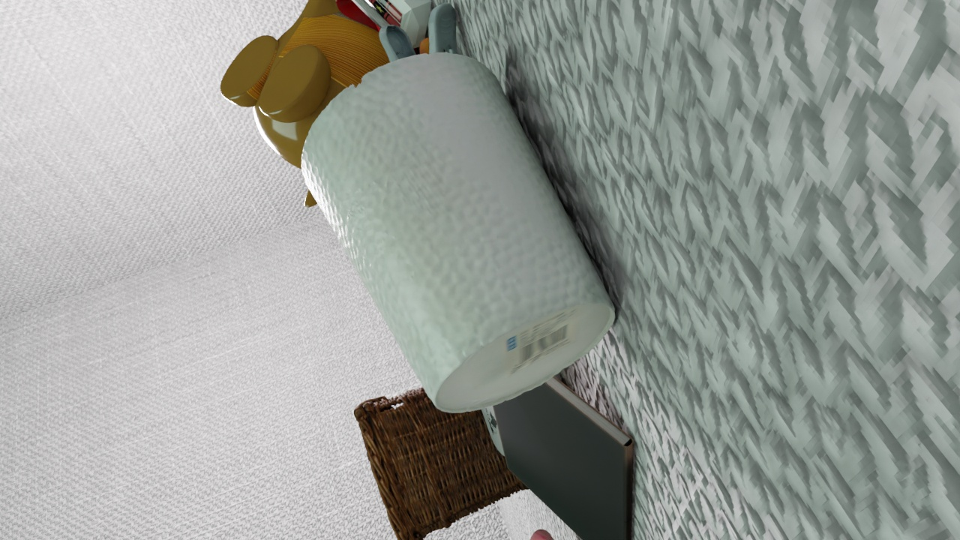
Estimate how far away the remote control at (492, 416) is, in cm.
61.5
